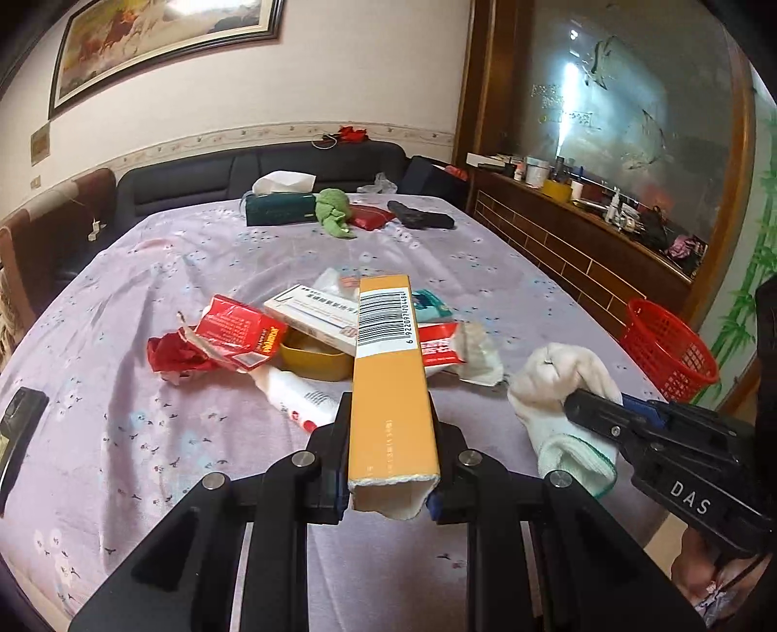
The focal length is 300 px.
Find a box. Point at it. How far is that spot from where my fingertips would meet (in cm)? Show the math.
Where the fingertips would meet: pixel (386, 401), depth ≈ 13.1 cm
Box: pixel (392, 453), depth ≈ 7.4 cm
Forward = object depth - fingertip depth = 7.4 - 13.1 = -5.7 cm
Right of the fingertips ≈ 0.2 cm
Down from the fingertips ≈ 0.0 cm
Straight-line distance = √(forward² + right² + down²) = √((-5.7)² + 0.2² + 0.0²) = 5.7 cm
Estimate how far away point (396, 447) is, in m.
0.075
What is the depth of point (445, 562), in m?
0.132
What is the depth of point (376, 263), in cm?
43.6
